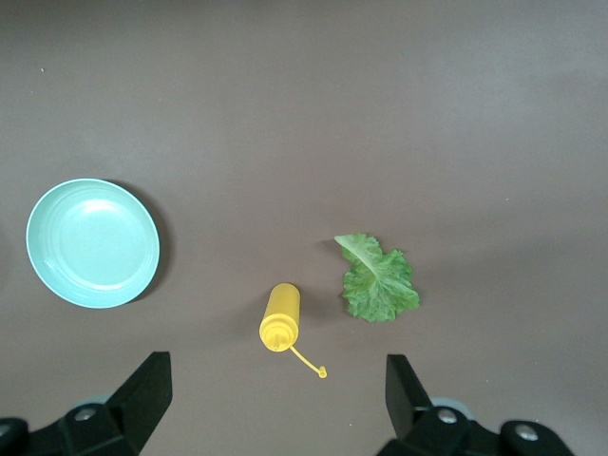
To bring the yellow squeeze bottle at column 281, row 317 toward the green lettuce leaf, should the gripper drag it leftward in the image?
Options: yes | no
no
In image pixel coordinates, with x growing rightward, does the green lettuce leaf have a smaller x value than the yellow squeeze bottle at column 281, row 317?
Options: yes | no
no
